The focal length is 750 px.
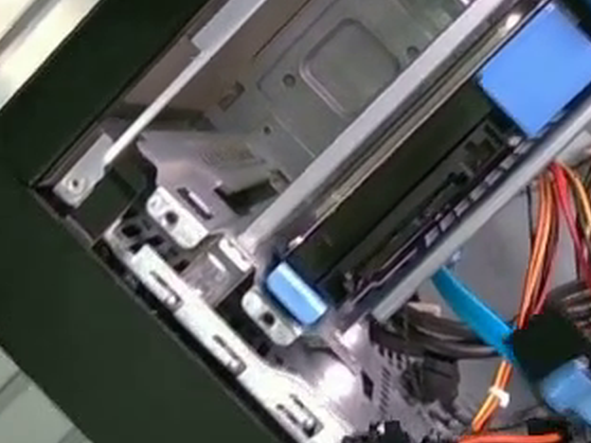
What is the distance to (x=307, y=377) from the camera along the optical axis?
0.674 ft

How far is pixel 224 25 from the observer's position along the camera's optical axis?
7.04 inches

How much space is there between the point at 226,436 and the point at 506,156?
0.325 feet

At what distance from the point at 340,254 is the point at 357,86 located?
6.33 inches

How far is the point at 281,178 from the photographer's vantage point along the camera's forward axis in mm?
340

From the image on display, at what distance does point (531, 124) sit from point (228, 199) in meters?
0.100

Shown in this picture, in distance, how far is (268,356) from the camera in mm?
194

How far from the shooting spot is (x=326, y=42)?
1.110 feet

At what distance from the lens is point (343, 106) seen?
34.1 centimetres

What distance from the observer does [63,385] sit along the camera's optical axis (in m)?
0.190

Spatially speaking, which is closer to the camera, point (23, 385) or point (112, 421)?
point (112, 421)

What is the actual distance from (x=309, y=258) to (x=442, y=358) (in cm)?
10.7

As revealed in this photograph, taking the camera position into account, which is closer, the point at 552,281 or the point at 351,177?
the point at 351,177

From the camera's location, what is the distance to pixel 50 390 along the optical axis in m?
0.191

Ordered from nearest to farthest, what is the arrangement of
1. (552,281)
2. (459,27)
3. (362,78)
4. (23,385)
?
(459,27), (552,281), (362,78), (23,385)

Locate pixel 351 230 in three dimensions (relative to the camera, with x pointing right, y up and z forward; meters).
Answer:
(0.015, -0.002, 0.195)

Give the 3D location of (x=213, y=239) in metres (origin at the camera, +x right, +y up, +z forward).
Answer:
(-0.022, -0.005, 0.200)

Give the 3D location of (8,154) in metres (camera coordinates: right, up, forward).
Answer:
(-0.069, 0.016, 0.183)

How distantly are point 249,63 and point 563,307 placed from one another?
16.9cm

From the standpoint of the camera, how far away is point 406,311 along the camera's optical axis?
0.923 ft

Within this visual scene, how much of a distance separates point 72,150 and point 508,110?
10.7 cm

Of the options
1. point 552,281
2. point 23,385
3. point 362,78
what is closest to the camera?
point 552,281
